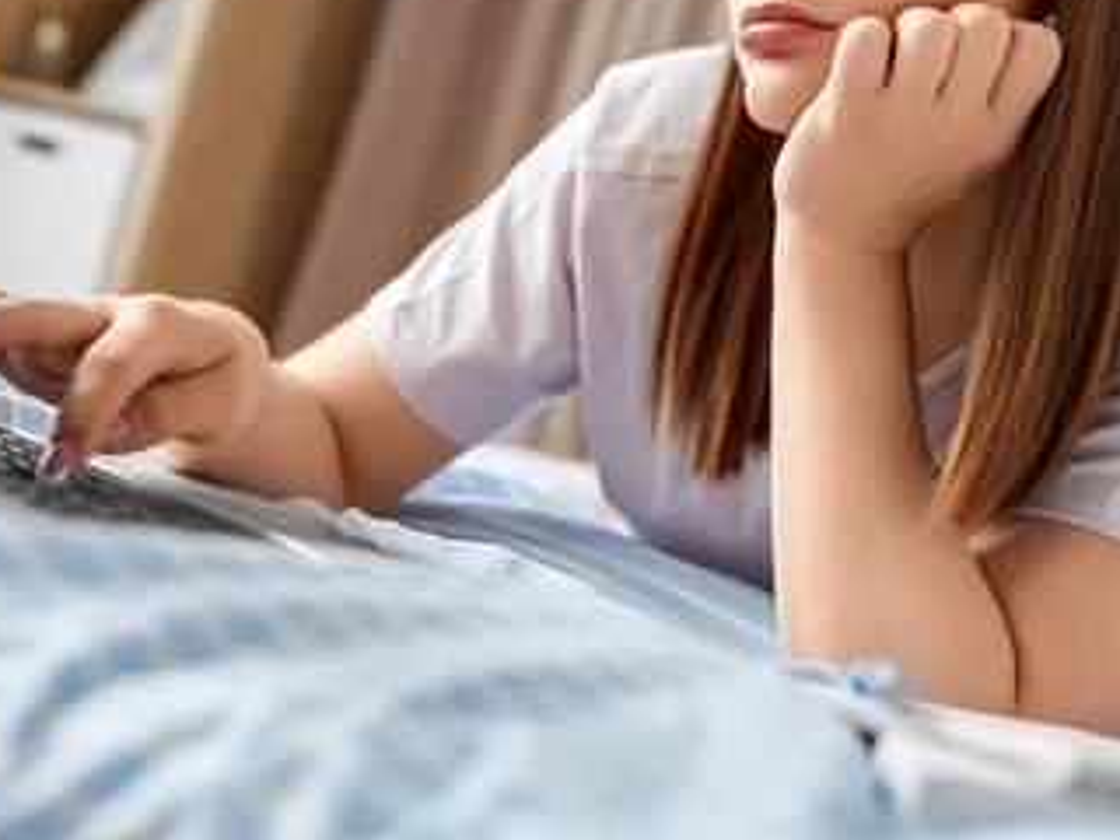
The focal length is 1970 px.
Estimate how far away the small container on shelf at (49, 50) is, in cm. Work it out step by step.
Endpoints: (49, 17), (49, 83)
Physical size ≈ 10.1 cm
Size in pixels = 83 - 17 = 66 px
Distance from the camera = focal length · physical size / size in pixels = 1970 · 10.1 / 66 = 301.5 cm
